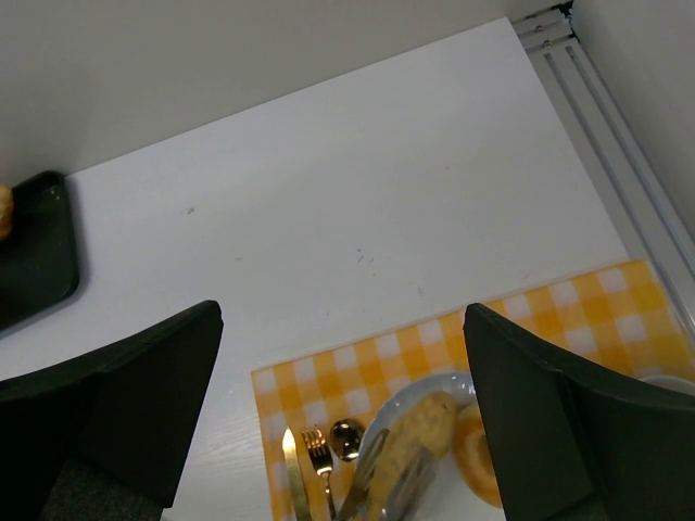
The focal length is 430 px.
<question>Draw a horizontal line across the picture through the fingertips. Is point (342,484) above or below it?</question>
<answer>Below.</answer>
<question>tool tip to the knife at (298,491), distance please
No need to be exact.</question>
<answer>16 inches.</answer>
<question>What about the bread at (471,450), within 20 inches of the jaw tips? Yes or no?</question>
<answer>Yes.</answer>
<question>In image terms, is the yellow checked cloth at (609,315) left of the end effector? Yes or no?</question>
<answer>No.</answer>
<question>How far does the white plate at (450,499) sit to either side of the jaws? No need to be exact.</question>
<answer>4 inches to the right.</answer>
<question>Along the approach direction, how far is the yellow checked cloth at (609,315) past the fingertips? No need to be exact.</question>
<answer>6 inches.</answer>
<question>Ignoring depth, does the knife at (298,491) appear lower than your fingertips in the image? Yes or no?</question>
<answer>Yes.</answer>
